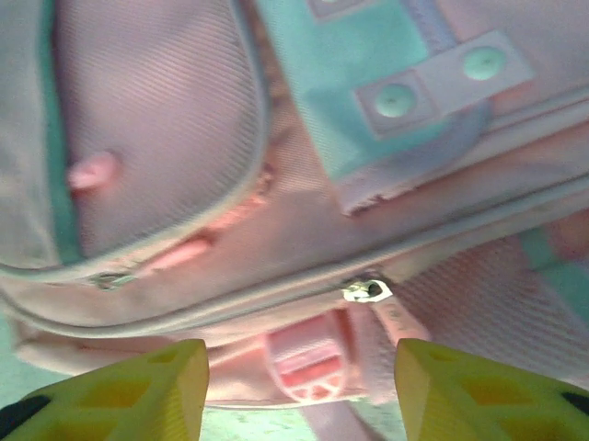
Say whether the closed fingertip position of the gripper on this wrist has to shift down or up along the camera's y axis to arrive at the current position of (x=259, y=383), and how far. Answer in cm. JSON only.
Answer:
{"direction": "down", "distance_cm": 3.6}

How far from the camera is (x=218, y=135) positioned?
153 mm

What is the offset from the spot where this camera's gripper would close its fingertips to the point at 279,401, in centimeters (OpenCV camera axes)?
(-0.9, 4.3, 6.2)

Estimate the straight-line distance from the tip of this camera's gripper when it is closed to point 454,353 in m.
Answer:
0.04

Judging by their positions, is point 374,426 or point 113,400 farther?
point 374,426

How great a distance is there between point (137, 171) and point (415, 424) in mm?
151

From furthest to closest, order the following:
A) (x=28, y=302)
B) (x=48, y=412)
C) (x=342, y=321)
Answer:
1. (x=28, y=302)
2. (x=342, y=321)
3. (x=48, y=412)

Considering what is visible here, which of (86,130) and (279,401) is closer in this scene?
(279,401)

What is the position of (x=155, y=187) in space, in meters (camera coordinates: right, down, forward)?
(-0.063, -0.016, 0.162)

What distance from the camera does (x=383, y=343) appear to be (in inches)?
5.43

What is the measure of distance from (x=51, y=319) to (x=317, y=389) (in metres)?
0.13

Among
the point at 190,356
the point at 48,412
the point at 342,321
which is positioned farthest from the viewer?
the point at 342,321

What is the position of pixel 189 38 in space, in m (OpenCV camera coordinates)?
(-0.049, -0.085, 0.164)

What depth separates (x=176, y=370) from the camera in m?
0.07

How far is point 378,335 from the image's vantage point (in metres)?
0.14

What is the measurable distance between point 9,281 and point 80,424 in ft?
0.52

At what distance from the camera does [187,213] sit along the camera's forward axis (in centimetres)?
15.2

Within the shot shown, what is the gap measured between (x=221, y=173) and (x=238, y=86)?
3.7cm

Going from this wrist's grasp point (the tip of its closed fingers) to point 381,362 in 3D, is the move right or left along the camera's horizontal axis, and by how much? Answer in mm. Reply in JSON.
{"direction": "right", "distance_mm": 31}

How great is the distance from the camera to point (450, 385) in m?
0.07

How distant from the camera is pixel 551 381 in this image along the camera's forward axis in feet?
0.22

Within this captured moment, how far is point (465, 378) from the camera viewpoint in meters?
0.07

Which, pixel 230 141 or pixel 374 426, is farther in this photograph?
pixel 374 426

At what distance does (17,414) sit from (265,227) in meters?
0.10

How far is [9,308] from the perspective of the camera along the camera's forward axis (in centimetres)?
17.8

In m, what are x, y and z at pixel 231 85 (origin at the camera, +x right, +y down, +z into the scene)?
(-0.027, -0.059, 0.152)
